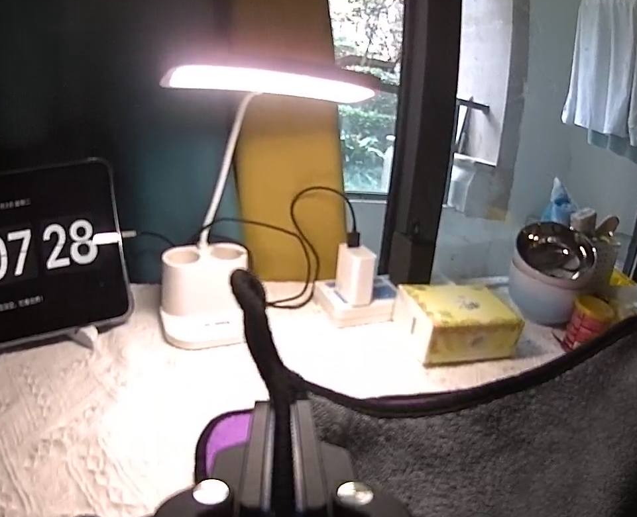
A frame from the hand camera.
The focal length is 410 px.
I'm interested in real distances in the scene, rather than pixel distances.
The distance separating the spot at (547,326) and the spot at (66,166) is roughly 626mm.
The spot at (151,220) sits 430mm from the camera.
Measured from the camera, the spot at (478,151) is 2324mm away.
The depth gap between the spot at (335,309) and the farther spot at (510,114) is 1658mm.
Measured from the camera, the spot at (286,251) is 492mm away.
The camera is separated from the spot at (547,326) by 491mm.
Measured from the camera, the spot at (66,166) is 371mm away.
